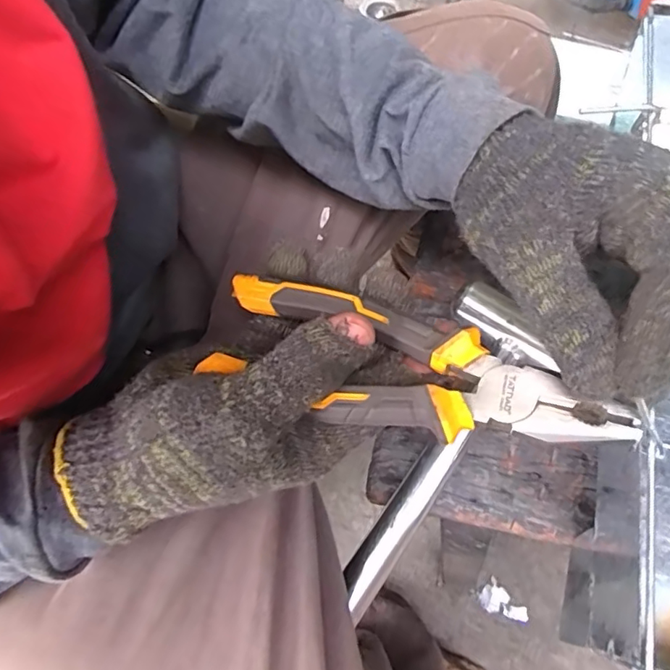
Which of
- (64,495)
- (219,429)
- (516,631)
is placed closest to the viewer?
(219,429)

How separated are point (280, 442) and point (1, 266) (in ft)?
0.394

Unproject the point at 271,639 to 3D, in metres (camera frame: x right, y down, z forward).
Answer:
(-0.027, 0.145, 0.266)

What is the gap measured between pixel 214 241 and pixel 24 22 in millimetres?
225

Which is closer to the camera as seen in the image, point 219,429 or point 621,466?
point 219,429

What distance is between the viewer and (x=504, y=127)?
22.5cm

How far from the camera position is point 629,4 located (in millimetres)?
828

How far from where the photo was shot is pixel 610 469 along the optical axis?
32.6 centimetres

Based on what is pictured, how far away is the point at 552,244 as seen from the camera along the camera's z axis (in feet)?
0.640

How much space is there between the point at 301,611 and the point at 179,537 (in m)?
0.076

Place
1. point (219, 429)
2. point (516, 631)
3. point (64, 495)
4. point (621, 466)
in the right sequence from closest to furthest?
point (219, 429)
point (64, 495)
point (621, 466)
point (516, 631)

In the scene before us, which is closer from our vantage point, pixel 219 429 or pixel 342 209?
pixel 219 429

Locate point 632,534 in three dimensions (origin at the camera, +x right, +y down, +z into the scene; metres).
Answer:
(0.190, 0.126, 0.318)

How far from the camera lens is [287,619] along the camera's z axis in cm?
27.2

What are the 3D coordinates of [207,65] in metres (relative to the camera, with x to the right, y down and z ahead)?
(-0.065, -0.145, 0.298)

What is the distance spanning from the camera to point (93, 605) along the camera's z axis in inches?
11.34

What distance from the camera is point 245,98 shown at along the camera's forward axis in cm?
30.3

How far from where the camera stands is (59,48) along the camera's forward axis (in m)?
0.204

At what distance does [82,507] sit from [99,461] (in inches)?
0.77

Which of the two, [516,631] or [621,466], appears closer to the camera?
[621,466]

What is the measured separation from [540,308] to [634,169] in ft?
0.194

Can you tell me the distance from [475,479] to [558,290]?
7.53 inches

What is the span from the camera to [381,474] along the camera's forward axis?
14.25 inches
